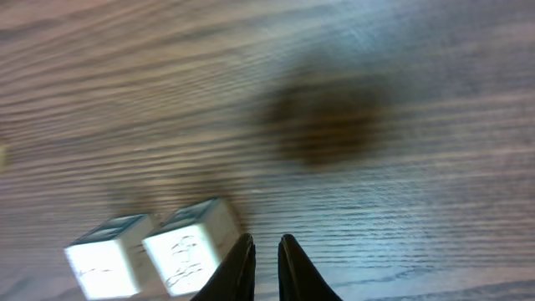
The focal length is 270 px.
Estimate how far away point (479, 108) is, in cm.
10.1
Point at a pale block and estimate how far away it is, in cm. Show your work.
Location: (188, 247)
Edges: (156, 267), (237, 224)
Span in pixels = √((237 - 156)² + (267 - 224)²) = 92 px
Real span ≈ 4.2 cm
Distance = focal length × real span / span in pixels = 270 × 4.2 / 92 = 12.3 cm
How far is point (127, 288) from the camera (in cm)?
12.9
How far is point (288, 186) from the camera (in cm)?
12.7
